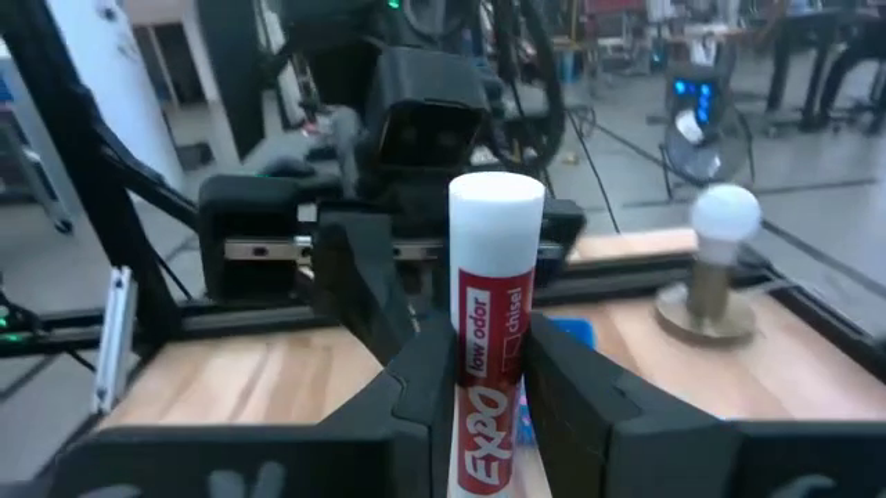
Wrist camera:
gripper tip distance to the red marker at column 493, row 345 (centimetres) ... 1.6
